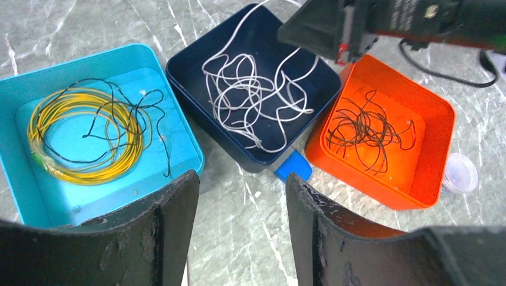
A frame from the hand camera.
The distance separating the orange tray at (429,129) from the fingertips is 424 millimetres.
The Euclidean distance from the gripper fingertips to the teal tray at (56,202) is 273 millimetres.
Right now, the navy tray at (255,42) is 332 millimetres from the gripper tips.
